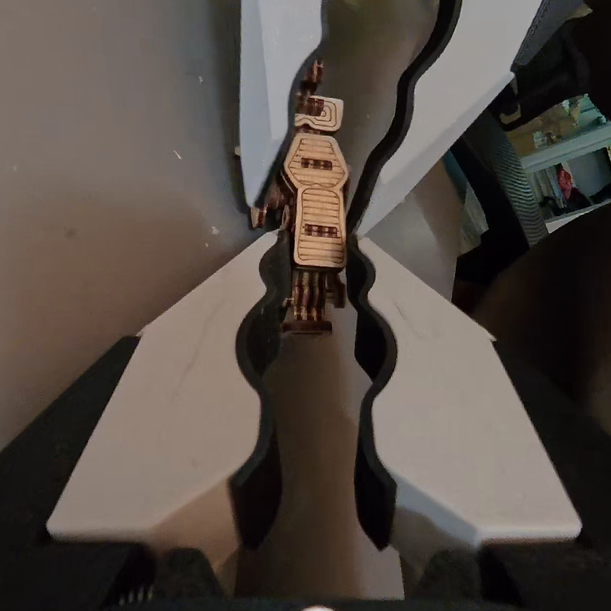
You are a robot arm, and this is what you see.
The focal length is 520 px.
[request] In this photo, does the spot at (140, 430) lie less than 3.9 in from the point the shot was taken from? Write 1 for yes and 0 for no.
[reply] 1
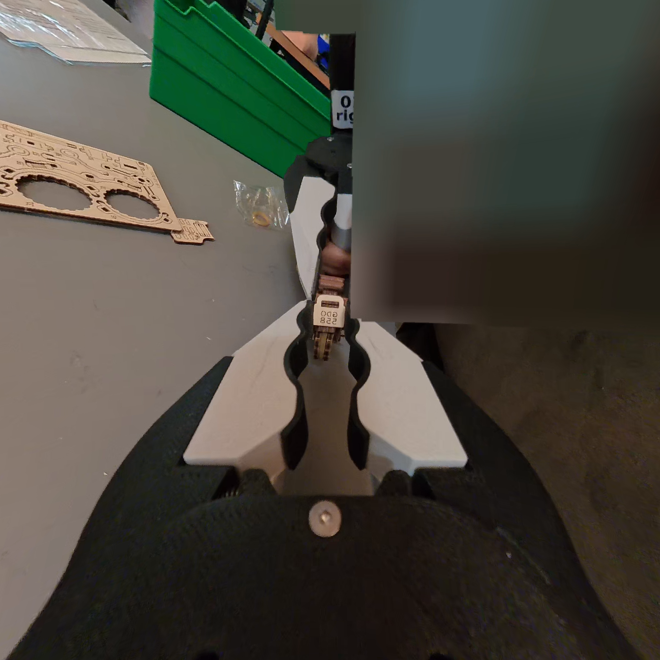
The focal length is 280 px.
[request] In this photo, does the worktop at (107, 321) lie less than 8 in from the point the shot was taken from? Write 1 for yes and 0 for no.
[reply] 1
